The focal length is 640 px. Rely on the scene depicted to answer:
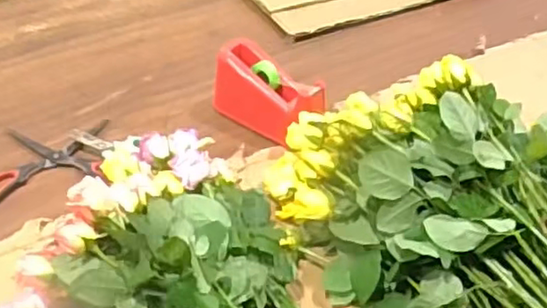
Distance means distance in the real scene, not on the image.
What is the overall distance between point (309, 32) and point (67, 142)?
0.534 meters

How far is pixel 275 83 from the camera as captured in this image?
3.384ft

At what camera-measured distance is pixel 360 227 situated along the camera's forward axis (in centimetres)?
79.9

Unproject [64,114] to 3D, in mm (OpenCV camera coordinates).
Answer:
(-342, -64, 1054)

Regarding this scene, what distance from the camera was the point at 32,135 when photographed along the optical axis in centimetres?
99.9

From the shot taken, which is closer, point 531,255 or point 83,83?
point 531,255

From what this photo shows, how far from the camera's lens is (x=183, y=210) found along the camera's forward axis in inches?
29.79

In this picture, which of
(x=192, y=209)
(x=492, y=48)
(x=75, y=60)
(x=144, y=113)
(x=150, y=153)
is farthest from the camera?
(x=492, y=48)

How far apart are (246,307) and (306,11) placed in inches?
32.42

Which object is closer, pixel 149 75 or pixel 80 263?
pixel 80 263

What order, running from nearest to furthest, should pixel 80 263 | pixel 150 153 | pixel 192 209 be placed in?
pixel 80 263
pixel 192 209
pixel 150 153

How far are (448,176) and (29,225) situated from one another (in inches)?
21.74

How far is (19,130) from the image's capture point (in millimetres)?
1011

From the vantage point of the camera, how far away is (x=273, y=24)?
1.309 metres

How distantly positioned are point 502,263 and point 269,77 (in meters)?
0.462

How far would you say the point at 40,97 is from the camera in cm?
109.6

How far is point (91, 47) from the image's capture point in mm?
1254

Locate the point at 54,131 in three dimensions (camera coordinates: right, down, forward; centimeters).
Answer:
(-34.5, -3.5, 101.1)

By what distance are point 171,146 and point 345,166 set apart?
242 mm

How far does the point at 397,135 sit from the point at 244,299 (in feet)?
1.033

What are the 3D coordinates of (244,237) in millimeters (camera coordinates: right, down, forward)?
(-34, 97, 753)

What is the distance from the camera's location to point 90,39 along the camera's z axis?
1278 mm

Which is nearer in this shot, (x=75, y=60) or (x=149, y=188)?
(x=149, y=188)
